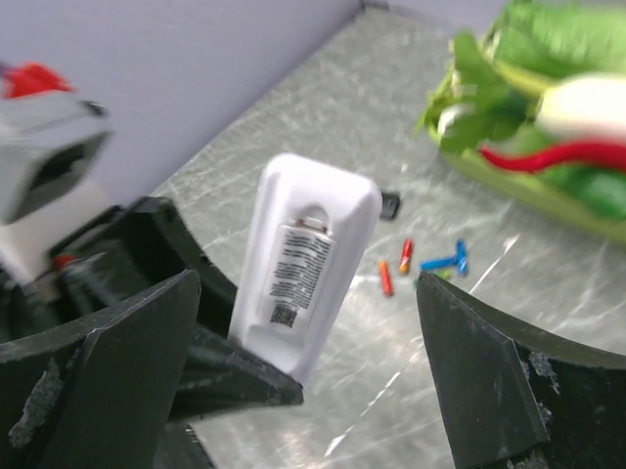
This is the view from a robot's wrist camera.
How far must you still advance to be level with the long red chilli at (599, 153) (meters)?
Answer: Close to 0.175 m.
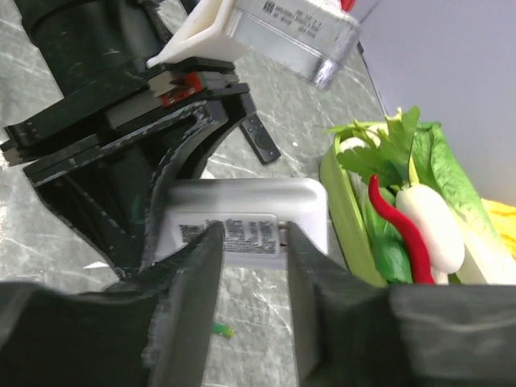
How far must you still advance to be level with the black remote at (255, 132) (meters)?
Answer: Close to 0.322 m.
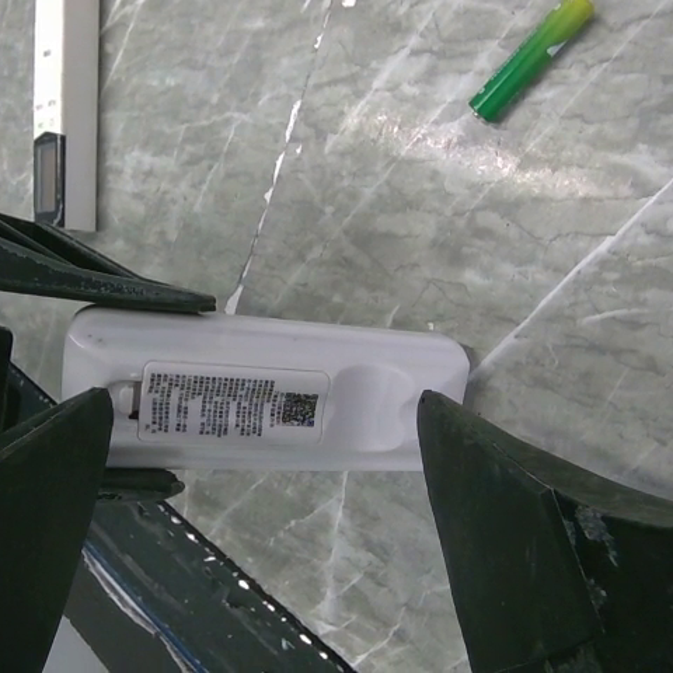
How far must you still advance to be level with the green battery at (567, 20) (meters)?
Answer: Close to 0.102 m.
